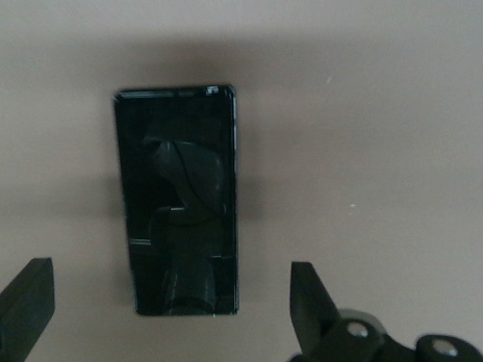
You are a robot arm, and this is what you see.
[request] What's the grasp width for the phone seen at (x=175, y=132)?
1: 6.9 centimetres
2: 21.6 centimetres
3: 12.2 centimetres
4: 38.2 centimetres
[reply] 1
[request] How far does the phone seen at (x=175, y=132) lie from the point of view of this shot?
1: 23.8 centimetres
2: 12.8 centimetres
[reply] 1
